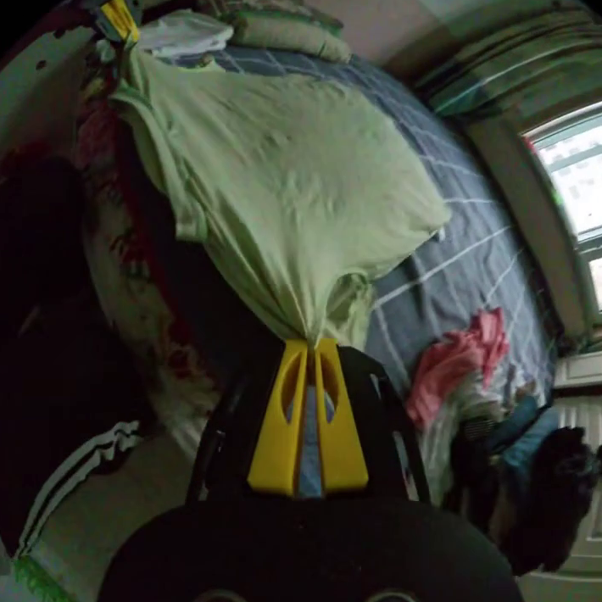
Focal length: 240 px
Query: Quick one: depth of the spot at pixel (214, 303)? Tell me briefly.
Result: 32.2 cm, roughly.
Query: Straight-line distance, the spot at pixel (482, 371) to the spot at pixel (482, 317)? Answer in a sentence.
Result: It comes to 25.3 cm.
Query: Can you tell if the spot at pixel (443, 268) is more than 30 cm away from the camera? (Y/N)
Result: Y
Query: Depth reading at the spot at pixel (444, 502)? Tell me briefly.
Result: Looks like 40.6 cm.
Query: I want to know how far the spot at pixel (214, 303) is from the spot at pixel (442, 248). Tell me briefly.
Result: About 74.3 cm, straight-line.
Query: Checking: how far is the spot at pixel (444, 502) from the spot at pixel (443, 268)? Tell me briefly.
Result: 71.4 cm
